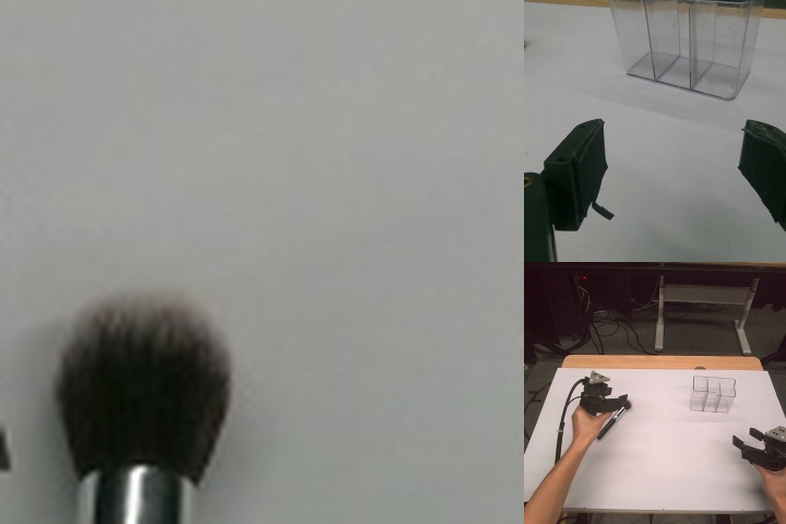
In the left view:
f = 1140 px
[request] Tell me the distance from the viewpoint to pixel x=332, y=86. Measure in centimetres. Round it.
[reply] About 26 cm
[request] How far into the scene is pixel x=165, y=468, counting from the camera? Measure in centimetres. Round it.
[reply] About 19 cm
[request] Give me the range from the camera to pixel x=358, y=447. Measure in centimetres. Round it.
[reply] About 22 cm
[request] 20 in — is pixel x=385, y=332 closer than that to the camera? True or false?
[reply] True
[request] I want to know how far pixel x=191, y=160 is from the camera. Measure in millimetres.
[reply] About 249 mm
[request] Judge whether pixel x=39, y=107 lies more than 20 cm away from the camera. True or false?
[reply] True
